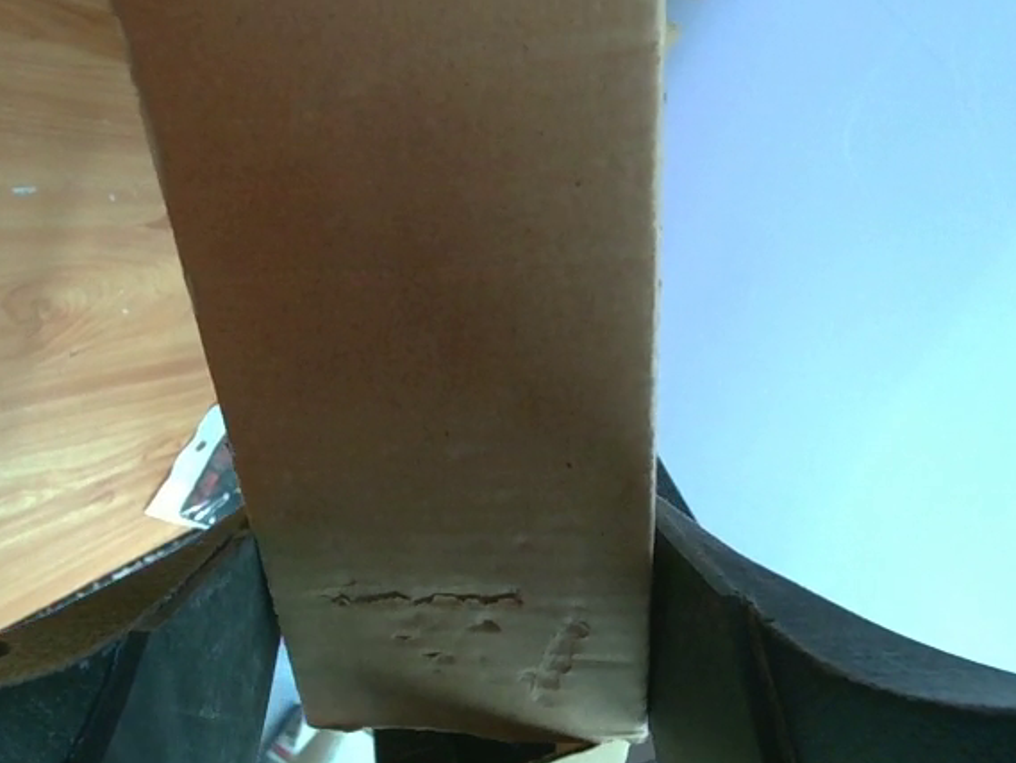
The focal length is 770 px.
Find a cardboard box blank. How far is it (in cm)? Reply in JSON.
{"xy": [400, 118], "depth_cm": 8.4}
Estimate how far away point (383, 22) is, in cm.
7.9
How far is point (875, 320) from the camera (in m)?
0.749
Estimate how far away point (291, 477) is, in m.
0.109
